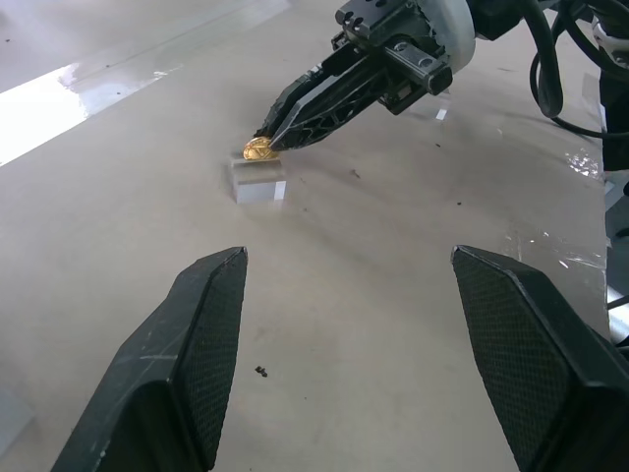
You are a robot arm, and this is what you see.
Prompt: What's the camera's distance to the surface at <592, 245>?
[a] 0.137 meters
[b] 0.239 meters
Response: b

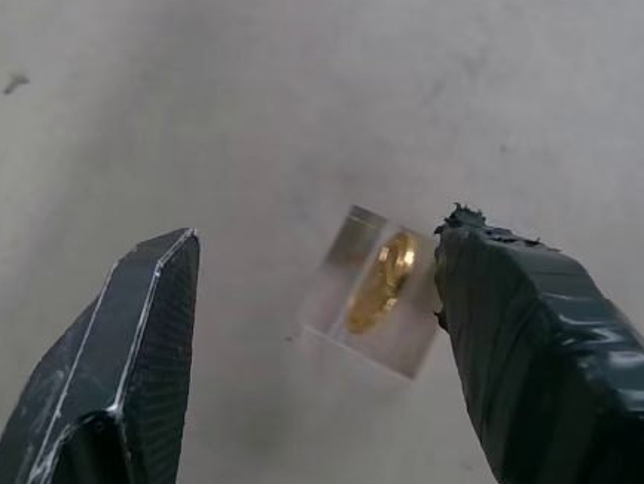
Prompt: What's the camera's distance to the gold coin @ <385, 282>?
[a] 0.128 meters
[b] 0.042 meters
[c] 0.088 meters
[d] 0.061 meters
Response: a

